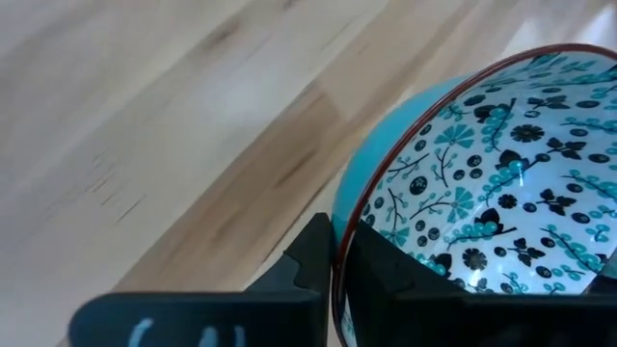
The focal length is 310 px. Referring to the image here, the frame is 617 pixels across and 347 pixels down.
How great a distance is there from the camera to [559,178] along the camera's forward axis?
0.439ft

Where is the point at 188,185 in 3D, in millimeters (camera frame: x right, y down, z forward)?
(-45, 3, 114)

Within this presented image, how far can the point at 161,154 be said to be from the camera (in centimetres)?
10.8

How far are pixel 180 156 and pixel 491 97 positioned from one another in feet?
0.39

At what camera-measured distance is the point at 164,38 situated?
104 millimetres

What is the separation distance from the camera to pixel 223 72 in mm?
115

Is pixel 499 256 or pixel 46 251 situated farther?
pixel 499 256

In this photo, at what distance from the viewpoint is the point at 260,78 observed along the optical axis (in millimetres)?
122

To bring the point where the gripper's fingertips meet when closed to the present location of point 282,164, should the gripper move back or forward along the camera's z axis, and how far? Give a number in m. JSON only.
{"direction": "forward", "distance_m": 0.022}

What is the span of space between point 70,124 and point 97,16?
34 millimetres

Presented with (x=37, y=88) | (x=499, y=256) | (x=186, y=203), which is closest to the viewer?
(x=37, y=88)

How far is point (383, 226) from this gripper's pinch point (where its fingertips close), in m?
0.03

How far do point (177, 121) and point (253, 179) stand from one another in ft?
0.12

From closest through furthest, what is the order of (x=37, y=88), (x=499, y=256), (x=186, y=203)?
(x=37, y=88)
(x=186, y=203)
(x=499, y=256)

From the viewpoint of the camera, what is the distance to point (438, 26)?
0.16 metres

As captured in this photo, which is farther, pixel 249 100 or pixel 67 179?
pixel 249 100

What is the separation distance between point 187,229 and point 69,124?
50 mm

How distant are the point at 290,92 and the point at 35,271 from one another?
10.6 centimetres

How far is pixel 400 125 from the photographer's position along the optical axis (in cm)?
8.5

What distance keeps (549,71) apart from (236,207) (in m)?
0.12

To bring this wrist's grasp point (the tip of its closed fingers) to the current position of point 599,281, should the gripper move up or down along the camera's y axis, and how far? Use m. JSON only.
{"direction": "down", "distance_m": 0.026}

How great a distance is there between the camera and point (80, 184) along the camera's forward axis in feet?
0.32

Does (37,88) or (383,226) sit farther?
(383,226)

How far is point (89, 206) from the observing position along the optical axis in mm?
100

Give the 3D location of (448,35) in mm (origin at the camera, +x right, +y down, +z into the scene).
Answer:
(75, -77, 169)

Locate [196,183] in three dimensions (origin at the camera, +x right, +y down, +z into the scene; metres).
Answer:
(-0.042, 0.003, 0.115)

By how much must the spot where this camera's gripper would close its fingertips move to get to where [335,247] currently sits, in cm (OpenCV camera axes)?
(-0.3, 0.1, -2.3)
